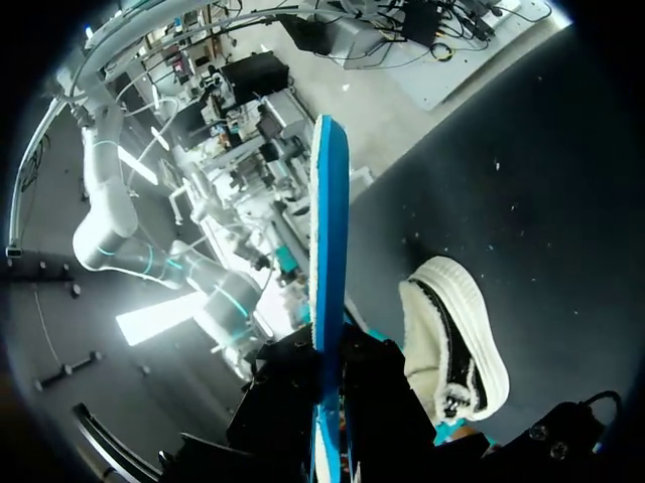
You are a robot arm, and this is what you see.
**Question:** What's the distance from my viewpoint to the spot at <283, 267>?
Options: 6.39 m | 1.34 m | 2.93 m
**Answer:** 2.93 m

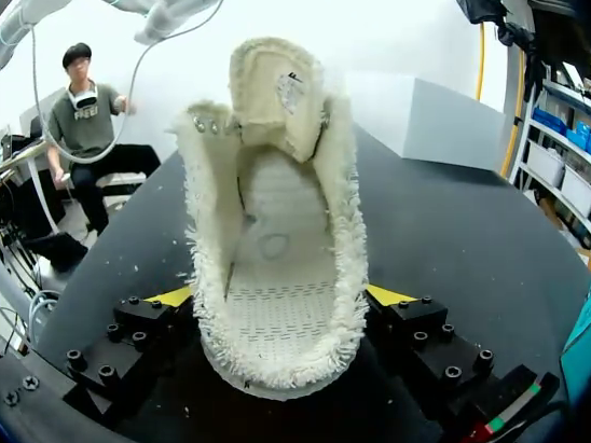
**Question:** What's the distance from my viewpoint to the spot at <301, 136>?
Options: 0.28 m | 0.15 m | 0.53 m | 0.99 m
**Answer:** 0.15 m

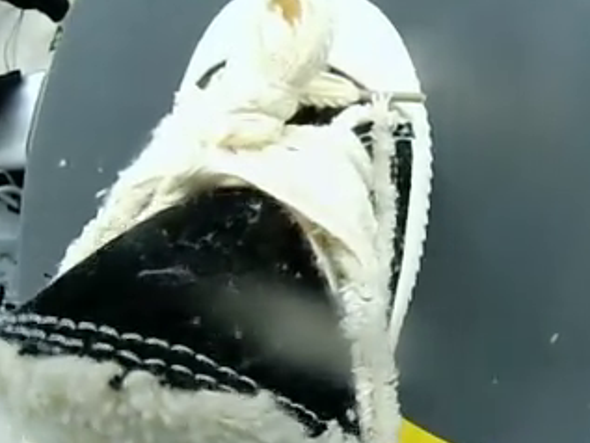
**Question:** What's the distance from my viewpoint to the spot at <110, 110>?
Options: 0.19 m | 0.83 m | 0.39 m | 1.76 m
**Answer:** 0.19 m

